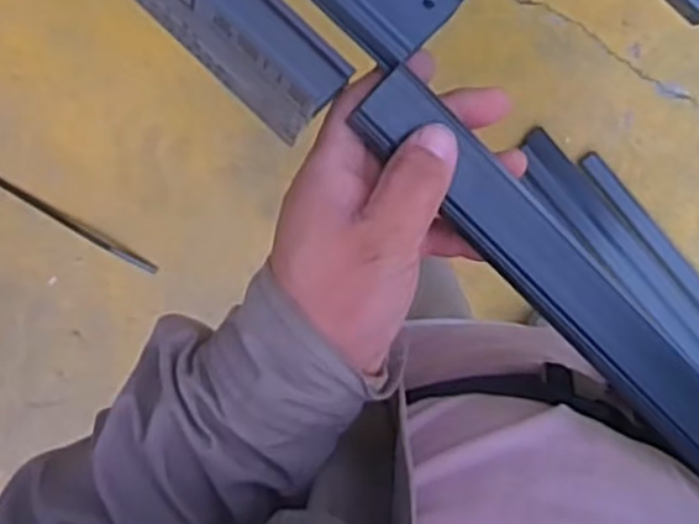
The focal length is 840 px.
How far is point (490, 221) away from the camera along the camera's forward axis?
365 mm

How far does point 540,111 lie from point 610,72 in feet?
0.455

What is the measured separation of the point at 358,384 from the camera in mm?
348

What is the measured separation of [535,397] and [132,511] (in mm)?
209

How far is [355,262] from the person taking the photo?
1.095 ft

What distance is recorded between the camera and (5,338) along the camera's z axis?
154.0cm

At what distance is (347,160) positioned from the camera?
0.351 m

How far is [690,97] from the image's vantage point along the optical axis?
4.487 ft

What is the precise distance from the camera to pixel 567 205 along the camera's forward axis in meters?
1.424

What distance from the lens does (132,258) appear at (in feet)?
4.975

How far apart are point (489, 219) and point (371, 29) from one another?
0.098 m

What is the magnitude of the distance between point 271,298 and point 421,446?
123 millimetres

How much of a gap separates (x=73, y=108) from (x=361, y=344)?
129.5 cm

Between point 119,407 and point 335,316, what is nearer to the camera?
point 335,316

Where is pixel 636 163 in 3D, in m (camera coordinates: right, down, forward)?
(0.501, -0.172, 1.404)

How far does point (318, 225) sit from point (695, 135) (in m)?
1.220

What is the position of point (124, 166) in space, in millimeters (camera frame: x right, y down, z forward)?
(-394, -175, 1510)

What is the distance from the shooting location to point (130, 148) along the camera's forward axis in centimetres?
150.2

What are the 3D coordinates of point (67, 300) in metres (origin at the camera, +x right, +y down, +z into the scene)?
(-0.482, 0.059, 1.515)
